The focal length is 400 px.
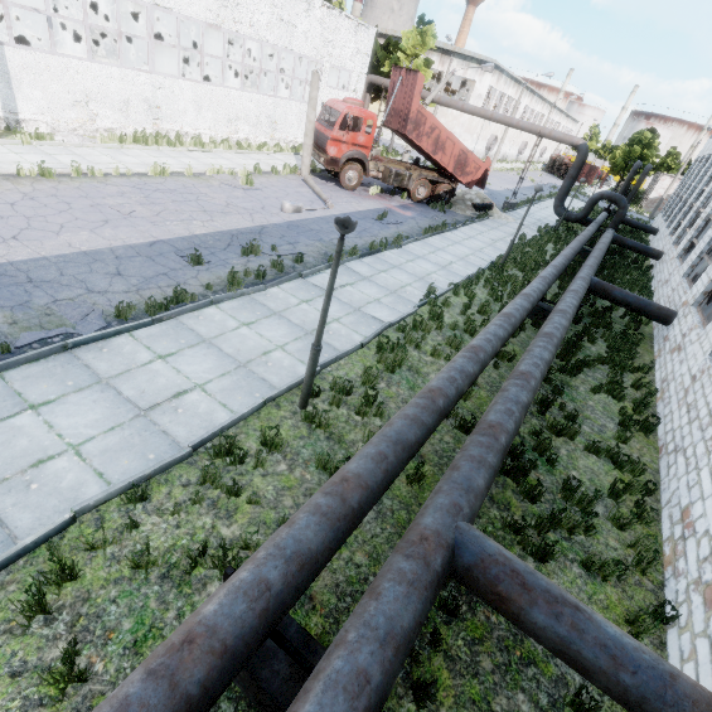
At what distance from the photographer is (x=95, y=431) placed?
18.7 ft

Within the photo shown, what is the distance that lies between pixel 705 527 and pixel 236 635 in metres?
6.63

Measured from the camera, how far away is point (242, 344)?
26.9 ft

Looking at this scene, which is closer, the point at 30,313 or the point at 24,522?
the point at 24,522

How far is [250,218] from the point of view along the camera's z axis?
1434cm

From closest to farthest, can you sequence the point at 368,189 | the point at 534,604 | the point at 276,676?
the point at 276,676 < the point at 534,604 < the point at 368,189

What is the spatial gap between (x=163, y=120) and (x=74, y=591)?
871 inches

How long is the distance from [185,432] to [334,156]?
17984 millimetres

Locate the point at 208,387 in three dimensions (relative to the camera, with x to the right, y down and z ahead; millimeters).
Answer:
(-2541, 549, 6974)

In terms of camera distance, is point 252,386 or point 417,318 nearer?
point 252,386

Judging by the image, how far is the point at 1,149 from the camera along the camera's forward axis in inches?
543

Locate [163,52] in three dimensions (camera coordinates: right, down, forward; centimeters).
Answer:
(-1154, -1817, 2456)

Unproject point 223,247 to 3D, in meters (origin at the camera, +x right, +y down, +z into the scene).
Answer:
(-3.84, -3.14, 11.80)

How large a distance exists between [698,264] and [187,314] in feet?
60.8

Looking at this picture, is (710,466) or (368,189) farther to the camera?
(368,189)

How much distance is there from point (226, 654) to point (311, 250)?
38.9 ft

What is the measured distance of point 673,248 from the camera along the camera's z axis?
71.6 ft

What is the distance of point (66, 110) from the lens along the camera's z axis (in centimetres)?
1669

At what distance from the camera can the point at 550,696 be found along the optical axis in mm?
4359

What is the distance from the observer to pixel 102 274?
9.07 metres

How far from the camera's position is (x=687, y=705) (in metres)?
3.45

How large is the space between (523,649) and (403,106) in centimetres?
2271

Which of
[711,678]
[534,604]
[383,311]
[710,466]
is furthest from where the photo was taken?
[383,311]
